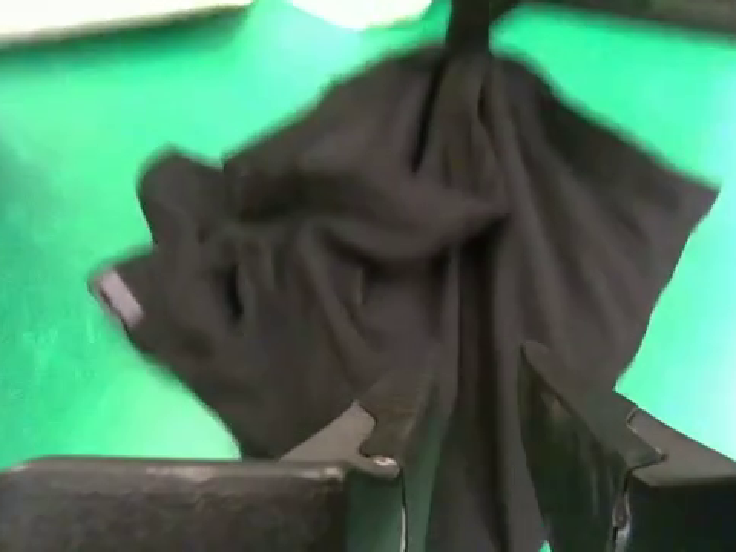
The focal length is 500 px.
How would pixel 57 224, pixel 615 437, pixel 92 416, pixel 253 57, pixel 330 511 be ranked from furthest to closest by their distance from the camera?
pixel 253 57, pixel 57 224, pixel 92 416, pixel 615 437, pixel 330 511

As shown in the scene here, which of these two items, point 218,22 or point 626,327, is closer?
point 626,327

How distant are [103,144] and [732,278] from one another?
29.0cm

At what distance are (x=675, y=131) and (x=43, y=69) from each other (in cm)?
33.9

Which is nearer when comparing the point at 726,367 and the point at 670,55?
the point at 726,367

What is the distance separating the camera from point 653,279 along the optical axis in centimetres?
19.0

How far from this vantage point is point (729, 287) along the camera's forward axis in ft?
0.626

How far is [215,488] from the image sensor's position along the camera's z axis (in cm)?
3.6

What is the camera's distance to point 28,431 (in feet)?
0.547

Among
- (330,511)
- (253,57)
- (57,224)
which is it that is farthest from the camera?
(253,57)

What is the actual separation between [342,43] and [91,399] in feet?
0.763

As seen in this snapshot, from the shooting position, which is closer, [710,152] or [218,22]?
[710,152]

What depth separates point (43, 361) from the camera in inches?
7.15

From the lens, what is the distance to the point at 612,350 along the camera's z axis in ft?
0.564

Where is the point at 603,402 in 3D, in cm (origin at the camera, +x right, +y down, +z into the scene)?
(3.6, 1.9, 7.2)

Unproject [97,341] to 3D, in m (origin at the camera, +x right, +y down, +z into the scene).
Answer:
(-0.095, 0.023, 0.186)

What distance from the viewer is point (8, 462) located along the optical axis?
16.1cm

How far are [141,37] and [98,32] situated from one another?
24 millimetres

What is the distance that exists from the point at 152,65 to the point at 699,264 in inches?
11.62

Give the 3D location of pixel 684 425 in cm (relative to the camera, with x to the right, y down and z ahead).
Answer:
(10.9, 5.1, 15.9)

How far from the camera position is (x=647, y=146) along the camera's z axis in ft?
0.798

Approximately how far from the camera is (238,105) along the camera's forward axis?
0.266 meters

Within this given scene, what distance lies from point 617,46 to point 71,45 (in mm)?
323
